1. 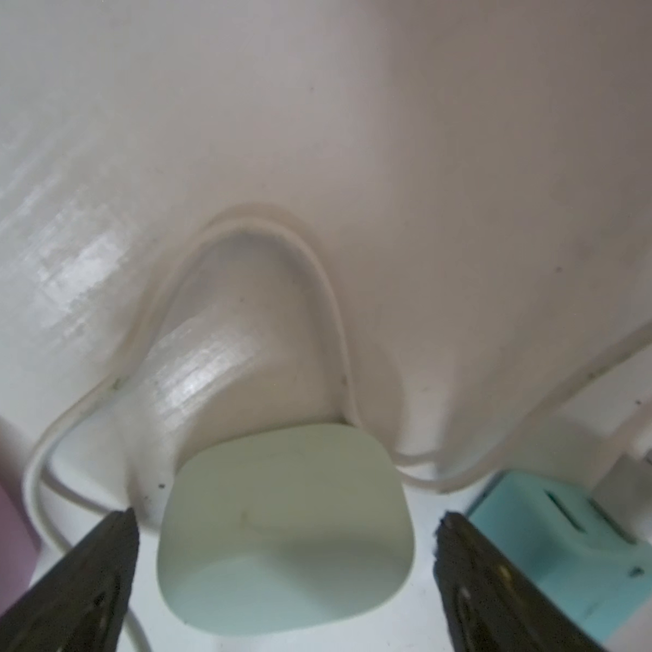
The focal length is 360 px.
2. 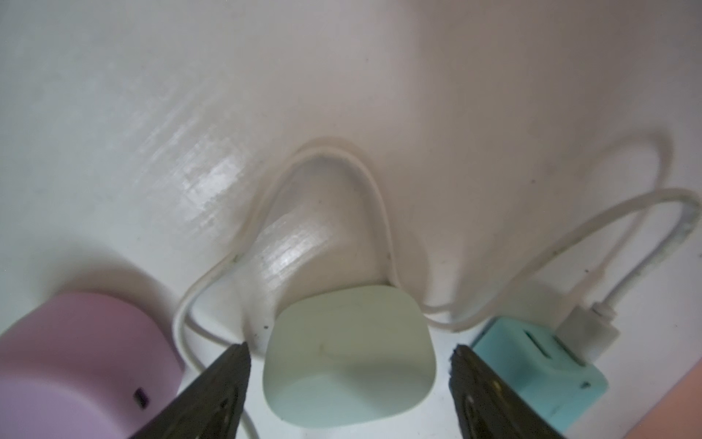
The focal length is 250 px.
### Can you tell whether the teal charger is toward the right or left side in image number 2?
Right.

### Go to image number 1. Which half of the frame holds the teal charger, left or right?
Right.

